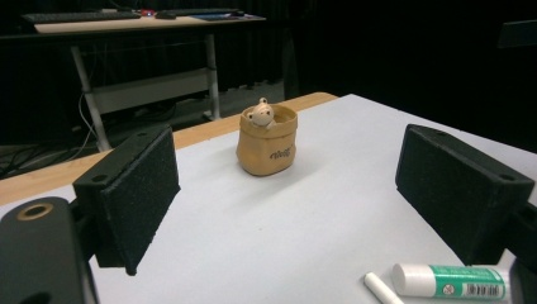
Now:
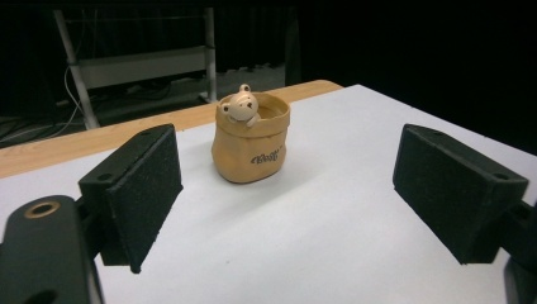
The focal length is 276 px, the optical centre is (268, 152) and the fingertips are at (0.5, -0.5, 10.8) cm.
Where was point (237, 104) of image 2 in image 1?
[258, 113]
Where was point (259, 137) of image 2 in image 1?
[275, 137]
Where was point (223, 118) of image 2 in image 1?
[247, 124]
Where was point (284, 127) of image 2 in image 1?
[294, 129]
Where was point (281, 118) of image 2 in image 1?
[292, 122]
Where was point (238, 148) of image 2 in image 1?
[259, 147]
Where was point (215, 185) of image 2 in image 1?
[241, 179]
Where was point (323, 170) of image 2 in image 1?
[326, 163]
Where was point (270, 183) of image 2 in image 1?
[285, 174]
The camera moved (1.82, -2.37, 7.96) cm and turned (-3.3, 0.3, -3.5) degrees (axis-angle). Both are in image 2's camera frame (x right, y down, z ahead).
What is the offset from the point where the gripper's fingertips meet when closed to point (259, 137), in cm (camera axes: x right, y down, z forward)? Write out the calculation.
Same point in image 1: (275, 137)
Lens distortion: small
Without the rotation = (275, 137) rotated by (3.3, -0.3, 3.5) degrees = (275, 121)
Disparity in x = 275 − 259 = 16 px
Pixels from centre = 275 − 268 = 7 px
Depth = (focal length × move right − pixels from centre × move ahead) / disparity = (276 × 1.82 − 7 × 7.96) / 16 = (502.32 − 55.72) / 16 = 446.6 / 16 = 27.9 cm
Right of the camera = (x − centre x) × depth / focal length = (259 − 268) × 27.9 / 276 = -0.9 cm
Down from the camera = (y − centre y) × depth / focal length = (137 − 152) × 27.9 / 276 = -1.5 cm
Offset = (right, down, depth) − fingertips = (-0.9, -1.5, 27.9) − (0.5, -0.5, 10.8) = (-1.4, -1.0, 17.1) cm
Between the fingers? no
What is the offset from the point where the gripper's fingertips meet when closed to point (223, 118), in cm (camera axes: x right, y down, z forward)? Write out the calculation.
Same point in image 1: (247, 124)
Lens distortion: small
Without the rotation = (247, 124) rotated by (3.3, -0.3, 3.5) degrees = (248, 107)
Disparity in x = 248 − 223 = 25 px
Pixels from centre = 248 − 268 = -20 px
Depth = (focal length × move right − pixels from centre × move ahead) / disparity = (276 × 1.82 − (-20) × 7.96) / 25 = (502.32 − (-159.2)) / 25 = 661.52 / 25 = 26.5 cm
Right of the camera = (x − centre x) × depth / focal length = (223 − 268) × 26.5 / 276 = -4.3 cm
Down from the camera = (y − centre y) × depth / focal length = (118 − 152) × 26.5 / 276 = -3.3 cm
Offset = (right, down, depth) − fingertips = (-4.3, -3.3, 26.5) − (0.5, -0.5, 10.8) = (-4.8, -2.8, 15.7) cm
Between the fingers? no
